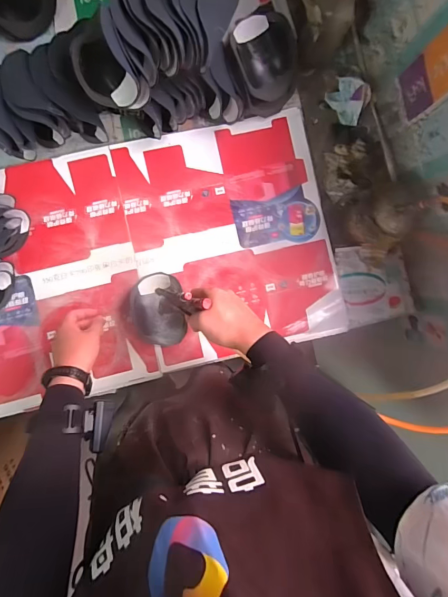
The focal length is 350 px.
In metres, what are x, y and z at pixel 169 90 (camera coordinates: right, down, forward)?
(-0.100, -0.381, 0.609)

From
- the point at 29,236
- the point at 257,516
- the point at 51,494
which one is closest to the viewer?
the point at 257,516

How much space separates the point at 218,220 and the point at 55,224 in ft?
1.070

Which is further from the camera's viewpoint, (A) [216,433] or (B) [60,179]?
(B) [60,179]

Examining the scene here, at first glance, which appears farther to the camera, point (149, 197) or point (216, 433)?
point (149, 197)

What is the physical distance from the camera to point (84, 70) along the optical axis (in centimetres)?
53.3

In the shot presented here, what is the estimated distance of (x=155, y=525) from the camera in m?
0.290

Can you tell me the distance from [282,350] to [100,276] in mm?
408

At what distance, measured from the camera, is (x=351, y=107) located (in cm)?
70.9

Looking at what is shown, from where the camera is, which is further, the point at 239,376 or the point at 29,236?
the point at 29,236

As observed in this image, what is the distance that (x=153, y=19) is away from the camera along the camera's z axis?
508 millimetres

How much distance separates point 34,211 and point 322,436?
64.0cm

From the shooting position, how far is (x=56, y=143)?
0.649 meters

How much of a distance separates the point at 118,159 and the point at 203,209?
7.63 inches

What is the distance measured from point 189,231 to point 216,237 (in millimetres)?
58

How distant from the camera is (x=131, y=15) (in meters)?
0.506

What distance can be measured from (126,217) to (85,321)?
22.5 centimetres

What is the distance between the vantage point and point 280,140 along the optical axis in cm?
72.0

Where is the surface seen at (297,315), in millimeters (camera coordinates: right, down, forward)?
(153, 34, 739)

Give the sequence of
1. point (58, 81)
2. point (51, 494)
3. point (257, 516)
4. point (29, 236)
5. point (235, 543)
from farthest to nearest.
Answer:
point (29, 236), point (58, 81), point (51, 494), point (257, 516), point (235, 543)

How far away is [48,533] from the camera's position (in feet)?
1.303

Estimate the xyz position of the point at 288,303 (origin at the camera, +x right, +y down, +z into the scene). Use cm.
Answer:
(13.3, 0.9, 73.8)

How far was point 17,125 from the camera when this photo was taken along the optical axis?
603 mm
